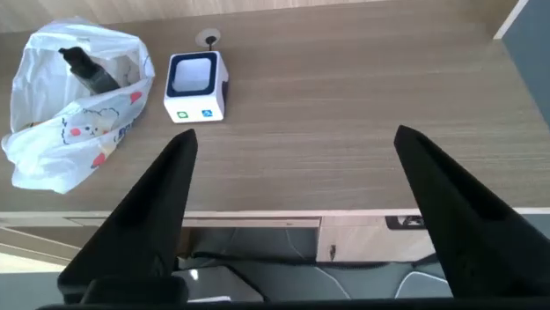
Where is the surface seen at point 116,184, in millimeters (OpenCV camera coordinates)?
(-254, 47, 456)

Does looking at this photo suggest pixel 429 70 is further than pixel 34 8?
No

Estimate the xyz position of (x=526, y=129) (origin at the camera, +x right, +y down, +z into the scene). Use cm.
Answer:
(40.5, -4.2, 46.4)

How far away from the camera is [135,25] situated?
2.156 feet

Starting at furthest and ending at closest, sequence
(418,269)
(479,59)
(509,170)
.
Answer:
(418,269), (479,59), (509,170)

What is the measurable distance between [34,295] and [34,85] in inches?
36.52

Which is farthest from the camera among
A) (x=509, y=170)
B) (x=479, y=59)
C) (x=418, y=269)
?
(x=418, y=269)

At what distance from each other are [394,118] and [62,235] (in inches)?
39.26

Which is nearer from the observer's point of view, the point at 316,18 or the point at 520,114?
the point at 520,114

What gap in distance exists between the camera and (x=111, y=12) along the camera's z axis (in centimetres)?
65.1

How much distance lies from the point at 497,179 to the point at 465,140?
72 mm

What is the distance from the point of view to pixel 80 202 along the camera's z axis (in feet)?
1.465

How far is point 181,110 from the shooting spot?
1.598ft

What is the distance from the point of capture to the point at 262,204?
0.425 m

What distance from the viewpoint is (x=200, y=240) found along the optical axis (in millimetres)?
1083

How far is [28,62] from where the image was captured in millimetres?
527

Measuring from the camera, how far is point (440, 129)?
0.469 m

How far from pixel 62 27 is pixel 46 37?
0.158 ft

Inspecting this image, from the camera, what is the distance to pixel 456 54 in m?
0.541

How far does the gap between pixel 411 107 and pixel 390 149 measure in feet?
0.305

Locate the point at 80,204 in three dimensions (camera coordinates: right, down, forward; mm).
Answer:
(-305, 78, 444)

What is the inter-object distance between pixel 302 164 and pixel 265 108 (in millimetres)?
127

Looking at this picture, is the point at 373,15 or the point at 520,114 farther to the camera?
the point at 373,15
